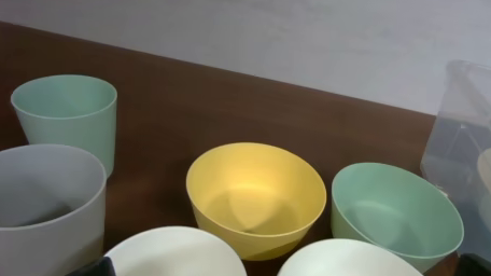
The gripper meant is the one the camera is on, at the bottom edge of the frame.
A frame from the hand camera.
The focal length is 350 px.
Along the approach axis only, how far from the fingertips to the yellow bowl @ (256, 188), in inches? 9.3 inches
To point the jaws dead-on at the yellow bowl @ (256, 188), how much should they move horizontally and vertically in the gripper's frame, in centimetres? left 3.4 centimetres; down 12.0 centimetres
